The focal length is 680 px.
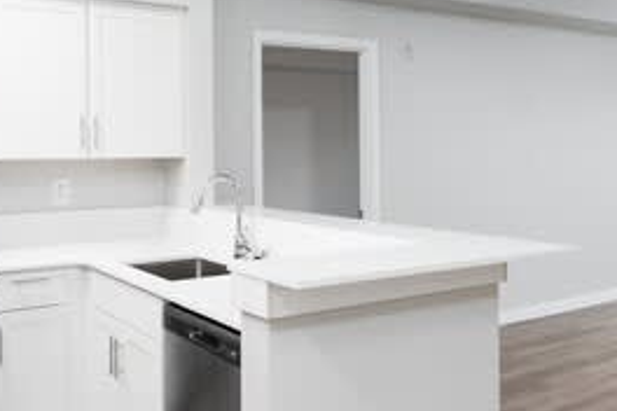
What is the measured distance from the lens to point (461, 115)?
5.16 m

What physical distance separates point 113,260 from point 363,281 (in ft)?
4.95

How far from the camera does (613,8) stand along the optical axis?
221 inches

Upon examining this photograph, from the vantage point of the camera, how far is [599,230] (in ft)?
20.4

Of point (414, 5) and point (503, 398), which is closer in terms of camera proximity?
point (503, 398)

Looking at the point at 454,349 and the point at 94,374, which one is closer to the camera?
the point at 454,349

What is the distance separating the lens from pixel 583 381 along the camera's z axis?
14.0 ft

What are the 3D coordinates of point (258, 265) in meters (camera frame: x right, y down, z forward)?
(-0.13, 0.15, 1.76)

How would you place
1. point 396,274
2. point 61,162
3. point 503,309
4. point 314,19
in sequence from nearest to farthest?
point 396,274 → point 61,162 → point 314,19 → point 503,309

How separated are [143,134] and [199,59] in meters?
0.51

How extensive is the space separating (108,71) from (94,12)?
0.29 m

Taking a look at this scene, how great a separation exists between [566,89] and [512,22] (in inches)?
33.9

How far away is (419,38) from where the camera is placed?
4.88 meters

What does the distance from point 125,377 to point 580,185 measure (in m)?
4.62

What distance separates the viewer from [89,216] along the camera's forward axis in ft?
11.5

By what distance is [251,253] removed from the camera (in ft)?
9.29

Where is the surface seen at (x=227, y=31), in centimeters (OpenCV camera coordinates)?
(-49, -105, 399)

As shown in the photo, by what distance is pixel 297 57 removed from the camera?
234 inches

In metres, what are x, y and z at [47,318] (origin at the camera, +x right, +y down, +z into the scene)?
(-1.11, 0.48, 2.86)

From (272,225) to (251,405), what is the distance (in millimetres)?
1213

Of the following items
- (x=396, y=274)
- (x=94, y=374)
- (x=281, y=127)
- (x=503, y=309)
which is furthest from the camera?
(x=281, y=127)

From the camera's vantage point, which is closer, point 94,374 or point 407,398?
point 407,398

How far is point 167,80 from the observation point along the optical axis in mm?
3445
